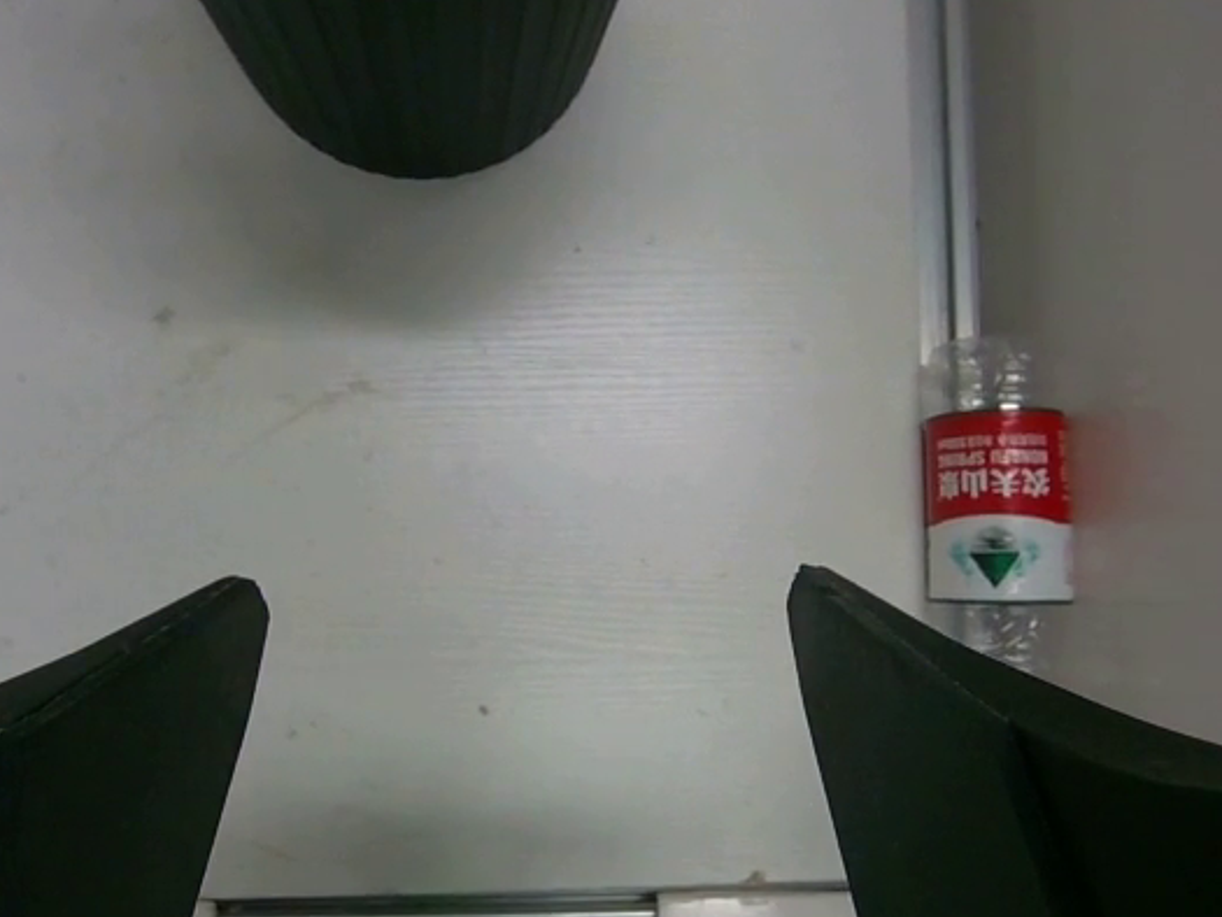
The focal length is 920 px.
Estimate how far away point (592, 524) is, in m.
0.443
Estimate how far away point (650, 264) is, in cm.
45.7
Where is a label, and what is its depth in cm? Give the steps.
Pixel: (995, 461)
Endpoints: (995, 410), (1000, 601)
Size in pixels = √((1000 - 995)² + (601 - 410)²) = 191 px
True size ≈ 8.8 cm
Depth = focal length × true size / size in pixels = 920 × 8.8 / 191 = 42.4 cm
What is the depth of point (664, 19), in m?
0.470
